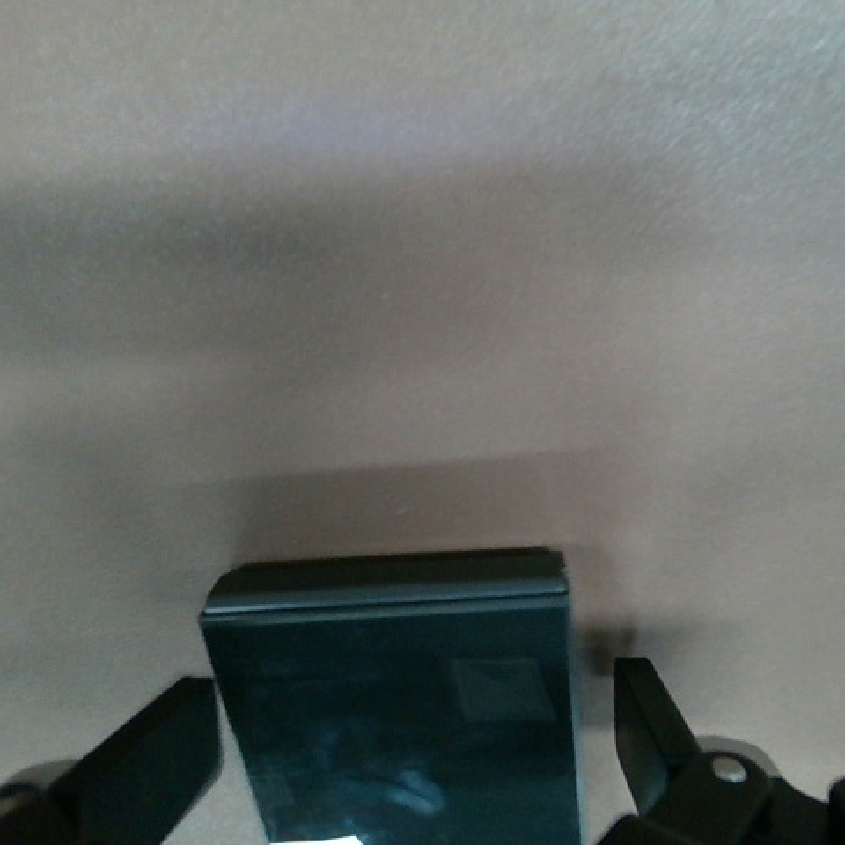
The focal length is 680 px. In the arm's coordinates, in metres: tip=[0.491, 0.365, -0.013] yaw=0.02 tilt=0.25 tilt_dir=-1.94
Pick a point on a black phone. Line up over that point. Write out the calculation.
Black phone: pixel (395, 706)
Spot straight below the gripper: (415, 673)
Error right in the picture ≈ 0.000 m
Error up in the picture ≈ 0.014 m (measured in the arm's xy plane; from this camera angle, the point appears below the landing spot)
Picture right, in the arm's axes = (cos(yaw), sin(yaw)) = (cos(0.02), sin(0.02)) = (1.000, 0.020)
Picture up, in the arm's axes = (-sin(yaw), cos(yaw)) = (-0.020, 1.000)
Move = error right × picture right + error up × picture up = 0.000 × (1.000, 0.020) + 0.014 × (-0.020, 1.000) = (0.000, 0.014) m
Goal = tip + move = (0.491, 0.365) + (0.000, 0.014) = (0.491, 0.379) m
Length of the move = √(0.000² + 0.014²) = 0.014 m
Already lined up (within 0.02 m)? 0.014 < 0.02, so yes
